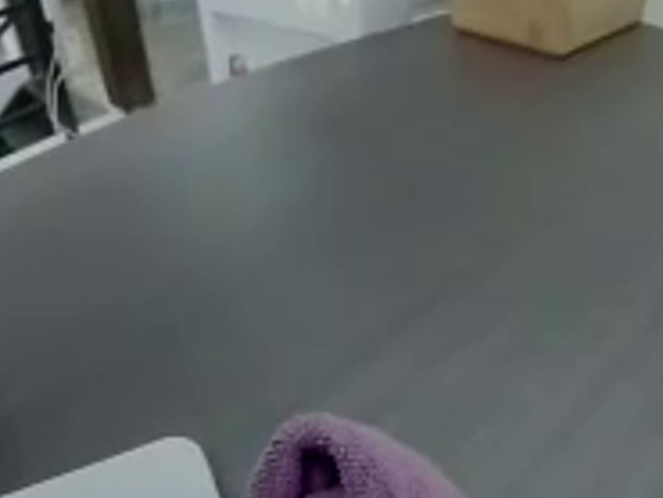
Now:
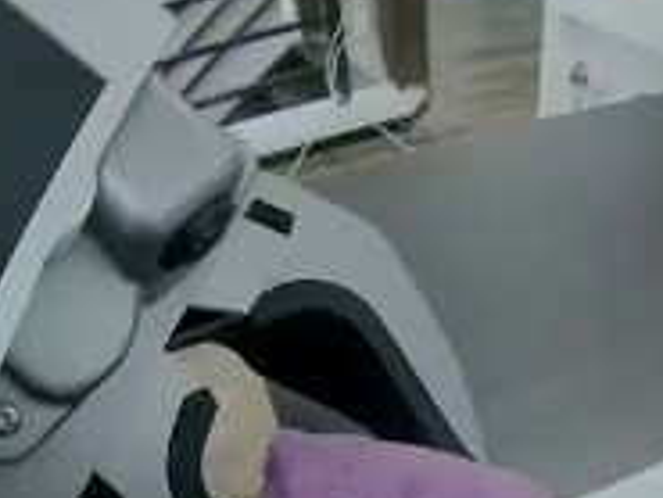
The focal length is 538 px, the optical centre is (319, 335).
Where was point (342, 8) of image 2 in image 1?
[55, 39]
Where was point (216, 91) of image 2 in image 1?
out of view
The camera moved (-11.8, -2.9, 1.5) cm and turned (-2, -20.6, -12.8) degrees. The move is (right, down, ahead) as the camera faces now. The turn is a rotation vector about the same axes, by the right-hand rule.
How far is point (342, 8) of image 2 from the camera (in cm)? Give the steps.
In image 1: (55, 39)
Lens distortion: too large to triangulate
Estimated depth ≈ 177.4 cm
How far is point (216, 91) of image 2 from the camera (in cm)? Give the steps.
In image 1: out of view, so can't triangulate
Estimated depth ≈ 229.7 cm
